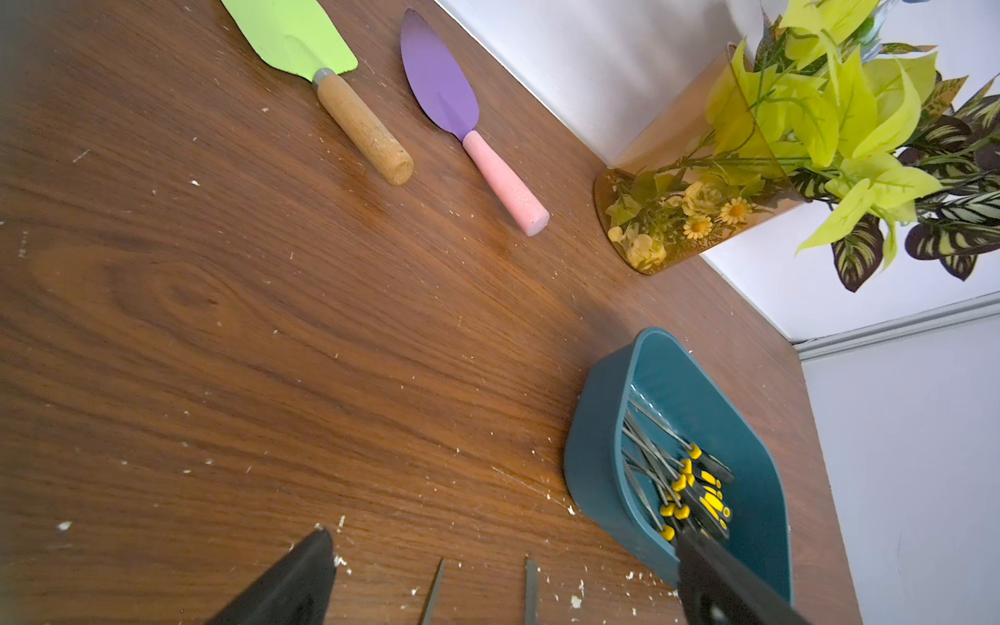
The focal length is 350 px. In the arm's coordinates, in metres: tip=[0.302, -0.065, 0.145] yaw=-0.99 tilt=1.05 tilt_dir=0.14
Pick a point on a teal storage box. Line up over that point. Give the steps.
Teal storage box: pixel (595, 460)
Where the gripper would land: (359, 526)
Gap right in the image: about 0.138 m
Gap up in the image: about 0.037 m
Image right, in the arm's axes = (cos(yaw), sin(yaw)) = (cos(-0.99), sin(-0.99)) = (0.549, -0.836)
Image up, in the arm's axes = (-sin(yaw), cos(yaw)) = (0.836, 0.549)
Move = gap right * image right + gap up * image up = 0.138 * (0.549, -0.836) + 0.037 * (0.836, 0.549) = (0.107, -0.095) m
New position = tip + move = (0.302, -0.065) + (0.107, -0.095) = (0.409, -0.160) m
Distance to move = sqrt(0.107^2 + (-0.095)^2) = 0.143 m
Lined up already (within 0.02 m)? 0.143 >= 0.02, so no
